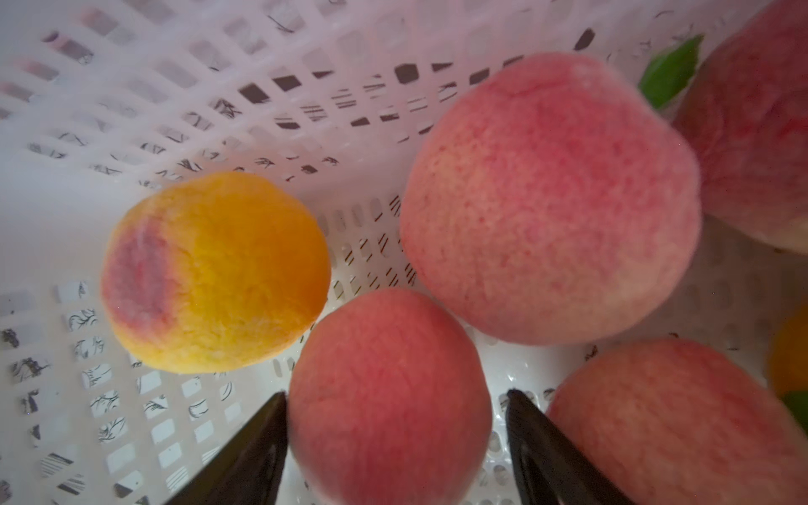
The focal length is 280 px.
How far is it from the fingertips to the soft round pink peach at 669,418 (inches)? approx 2.8 inches
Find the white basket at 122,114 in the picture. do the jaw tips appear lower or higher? The jaw tips are lower in the picture.
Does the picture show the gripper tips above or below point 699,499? In the picture, the gripper tips are above point 699,499.
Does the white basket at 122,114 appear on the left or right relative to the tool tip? Left, as far as I can tell.
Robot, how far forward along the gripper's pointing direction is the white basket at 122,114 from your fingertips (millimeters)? 25 millimeters forward.
